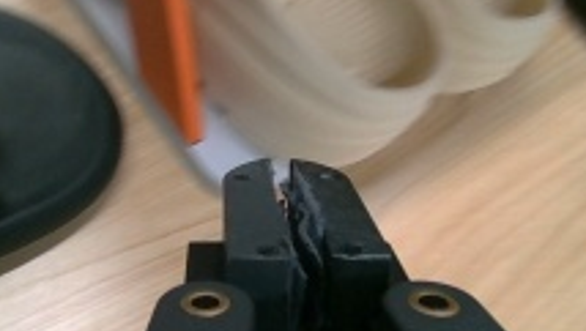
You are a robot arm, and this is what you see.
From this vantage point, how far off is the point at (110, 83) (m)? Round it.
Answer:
0.25m.
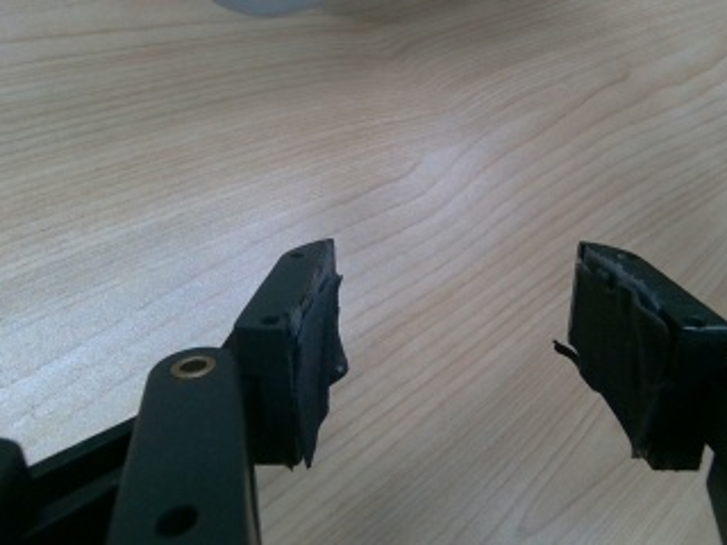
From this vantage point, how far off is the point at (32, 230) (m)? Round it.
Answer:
0.15m.
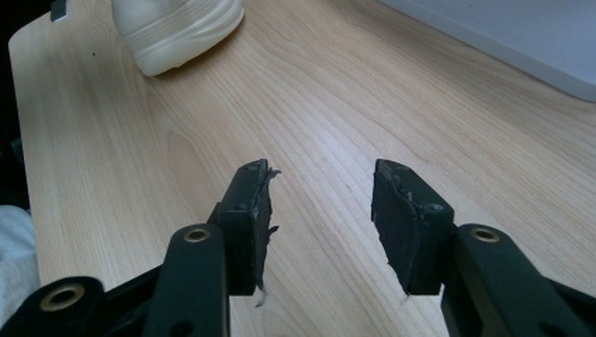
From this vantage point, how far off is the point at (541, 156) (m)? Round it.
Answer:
0.17m.
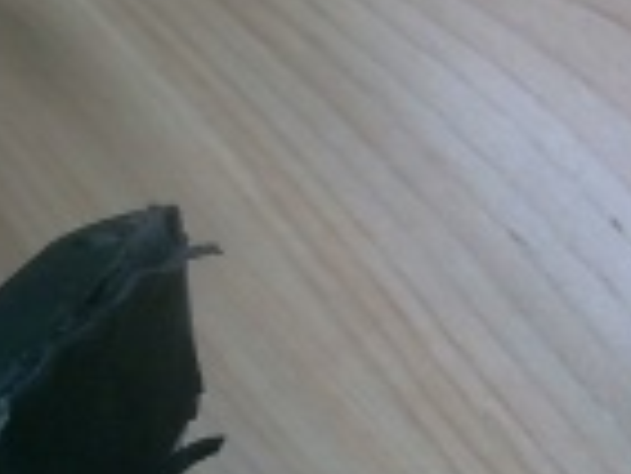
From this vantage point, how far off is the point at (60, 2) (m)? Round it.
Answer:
0.24m.
